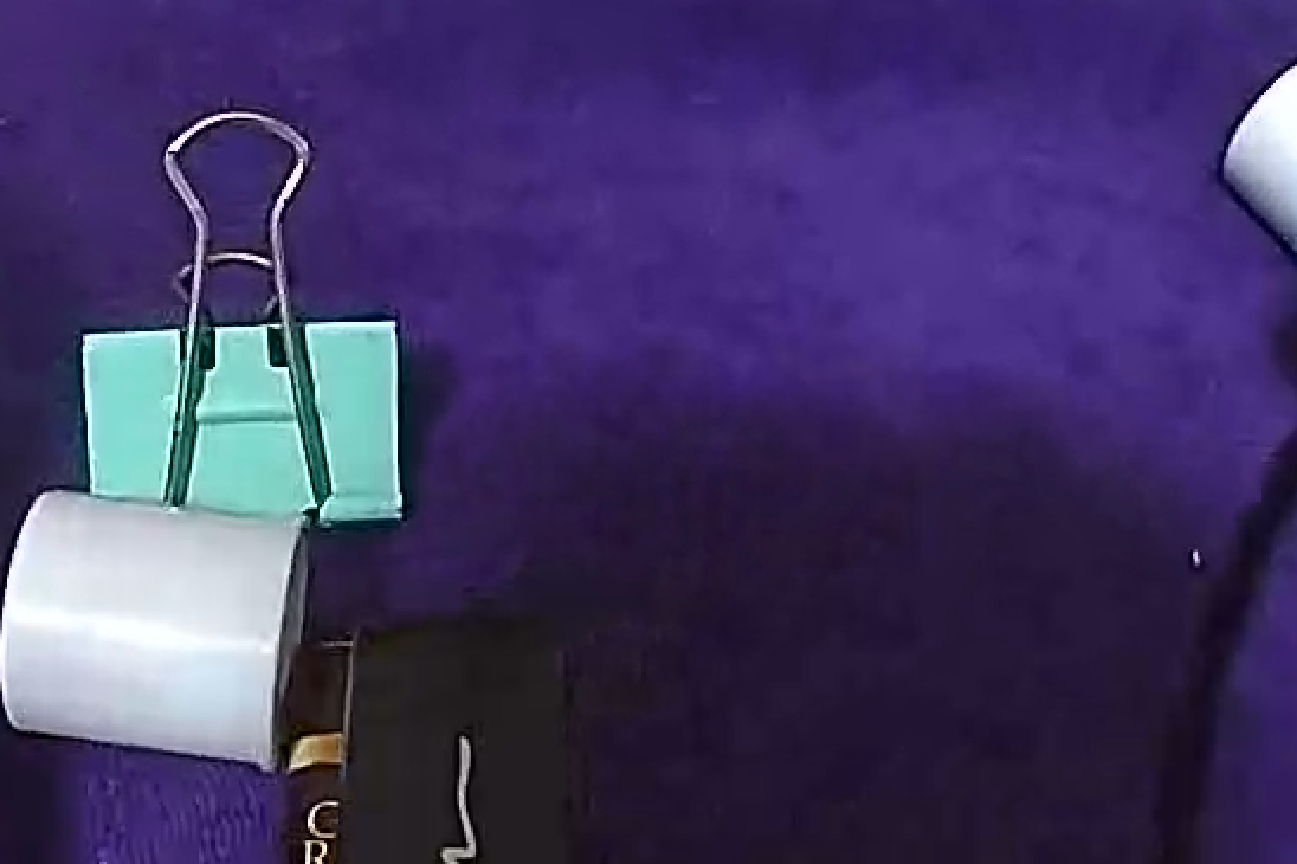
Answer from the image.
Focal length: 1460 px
<question>which direction does the white roll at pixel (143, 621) have to move sideways to be centered in the pic?</question>
<answer>Right.</answer>
<question>Is the white roll too wide to fit in the gripper, which opens to 2cm? True or false?</question>
<answer>True.</answer>
